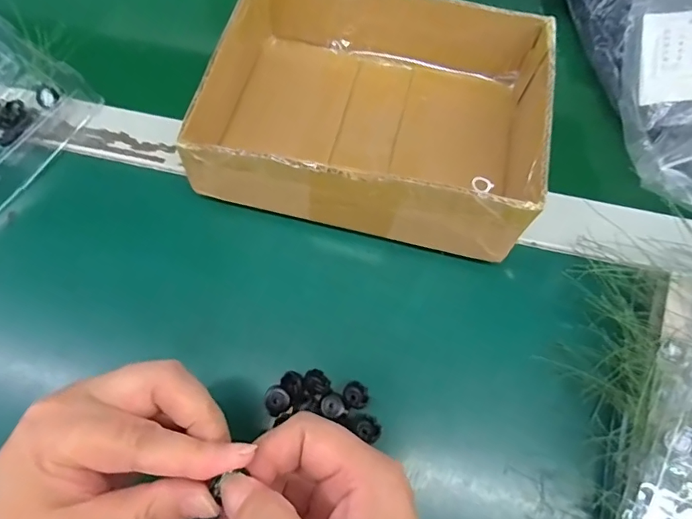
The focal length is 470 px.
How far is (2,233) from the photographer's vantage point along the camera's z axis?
0.31 meters

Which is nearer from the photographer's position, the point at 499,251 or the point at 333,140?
the point at 499,251

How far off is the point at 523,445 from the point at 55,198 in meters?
0.34

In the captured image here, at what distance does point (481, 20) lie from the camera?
0.33 meters

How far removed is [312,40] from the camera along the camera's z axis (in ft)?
1.22

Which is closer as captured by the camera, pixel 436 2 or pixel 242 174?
pixel 242 174

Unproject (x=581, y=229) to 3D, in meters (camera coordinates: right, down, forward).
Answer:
(0.146, -0.018, 0.306)

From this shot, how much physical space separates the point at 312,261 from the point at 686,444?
0.22 meters

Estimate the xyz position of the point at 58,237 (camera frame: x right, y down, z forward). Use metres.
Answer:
(-0.201, -0.015, 0.320)

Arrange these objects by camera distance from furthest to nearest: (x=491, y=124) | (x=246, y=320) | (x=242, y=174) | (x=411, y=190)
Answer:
(x=491, y=124) > (x=246, y=320) > (x=242, y=174) > (x=411, y=190)

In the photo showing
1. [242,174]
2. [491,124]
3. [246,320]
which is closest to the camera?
[242,174]

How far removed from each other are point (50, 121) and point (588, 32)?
399mm

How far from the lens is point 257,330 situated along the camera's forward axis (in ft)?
1.01

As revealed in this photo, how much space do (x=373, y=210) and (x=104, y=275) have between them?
0.19m

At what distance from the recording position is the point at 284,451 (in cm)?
18.5

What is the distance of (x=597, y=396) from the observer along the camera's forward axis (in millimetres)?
267

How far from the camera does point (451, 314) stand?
30.1cm

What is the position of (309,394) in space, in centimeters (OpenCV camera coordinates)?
(-2.1, 7.7, 26.9)

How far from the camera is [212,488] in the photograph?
172mm

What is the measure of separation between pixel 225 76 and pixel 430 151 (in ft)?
0.48

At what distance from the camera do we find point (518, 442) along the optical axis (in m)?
0.27

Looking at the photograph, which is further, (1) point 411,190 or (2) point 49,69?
(2) point 49,69
